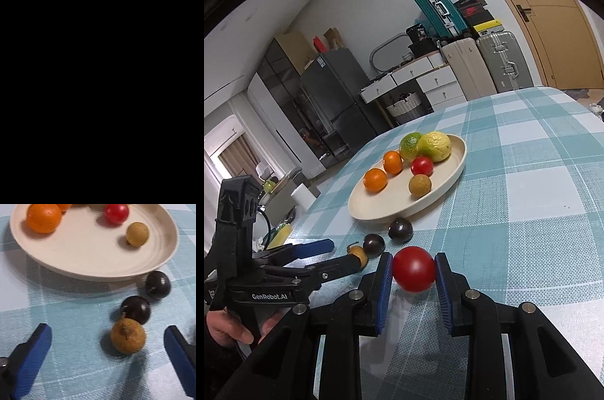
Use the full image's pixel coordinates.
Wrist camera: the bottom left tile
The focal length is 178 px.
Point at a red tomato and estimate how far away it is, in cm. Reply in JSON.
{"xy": [116, 212], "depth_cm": 22.9}
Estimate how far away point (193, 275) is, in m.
0.22
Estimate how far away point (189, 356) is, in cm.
8.4
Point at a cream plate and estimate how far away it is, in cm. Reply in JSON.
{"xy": [89, 259], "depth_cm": 19.7}
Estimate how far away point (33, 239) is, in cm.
19.8
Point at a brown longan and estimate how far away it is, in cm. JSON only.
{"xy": [128, 335], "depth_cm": 13.0}
